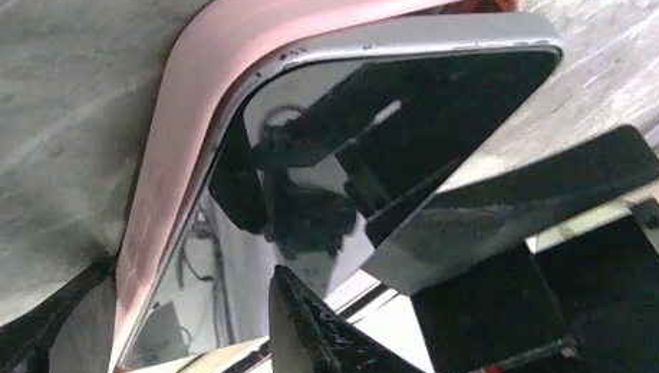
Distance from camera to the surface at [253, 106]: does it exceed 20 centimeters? No
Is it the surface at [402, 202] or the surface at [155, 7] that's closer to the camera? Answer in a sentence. In the comparison between the surface at [402, 202] and the surface at [155, 7], the closer to the camera is the surface at [155, 7].
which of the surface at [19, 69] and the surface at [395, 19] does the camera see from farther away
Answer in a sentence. As for the surface at [19, 69] and the surface at [395, 19], the farther away is the surface at [395, 19].
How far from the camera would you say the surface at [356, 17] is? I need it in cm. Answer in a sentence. The camera depth at the surface at [356, 17] is 9.7 centimeters.
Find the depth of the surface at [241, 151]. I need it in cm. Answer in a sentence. In camera coordinates, the surface at [241, 151] has a depth of 10.3 centimeters.
